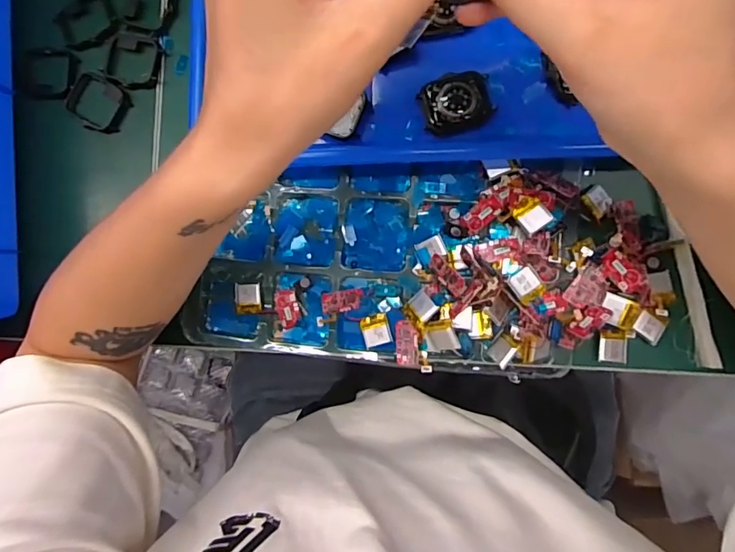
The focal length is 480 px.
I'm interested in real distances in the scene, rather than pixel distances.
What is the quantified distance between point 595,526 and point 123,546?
0.250m

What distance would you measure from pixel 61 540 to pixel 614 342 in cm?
32.4

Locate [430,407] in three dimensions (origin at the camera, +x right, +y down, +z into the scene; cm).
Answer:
(4.9, 10.3, 39.9)

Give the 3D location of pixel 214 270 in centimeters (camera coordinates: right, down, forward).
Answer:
(-11.3, -0.5, 35.3)

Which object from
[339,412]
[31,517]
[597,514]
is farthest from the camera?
[339,412]

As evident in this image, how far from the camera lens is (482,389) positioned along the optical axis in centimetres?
44.5

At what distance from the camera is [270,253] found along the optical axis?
34.0cm

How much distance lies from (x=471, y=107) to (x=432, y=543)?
249 millimetres

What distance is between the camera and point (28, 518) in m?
0.218

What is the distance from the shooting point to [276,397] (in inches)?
20.93

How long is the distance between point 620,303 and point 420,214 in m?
0.137

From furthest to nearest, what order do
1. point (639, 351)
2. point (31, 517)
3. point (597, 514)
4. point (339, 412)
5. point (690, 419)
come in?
point (690, 419) > point (339, 412) > point (639, 351) > point (597, 514) > point (31, 517)

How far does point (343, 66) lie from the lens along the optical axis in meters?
0.151

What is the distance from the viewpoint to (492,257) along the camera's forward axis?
1.053 ft

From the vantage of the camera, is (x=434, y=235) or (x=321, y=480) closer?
(x=321, y=480)

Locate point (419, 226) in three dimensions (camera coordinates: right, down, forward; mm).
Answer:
(35, -35, 330)

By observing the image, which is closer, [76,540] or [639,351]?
[76,540]

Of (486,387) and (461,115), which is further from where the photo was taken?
(486,387)

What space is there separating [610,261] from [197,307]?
277 millimetres

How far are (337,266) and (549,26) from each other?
20.9 centimetres

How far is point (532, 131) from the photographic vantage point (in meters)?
0.310

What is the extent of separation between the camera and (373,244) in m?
0.333

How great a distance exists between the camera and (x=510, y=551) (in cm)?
25.4
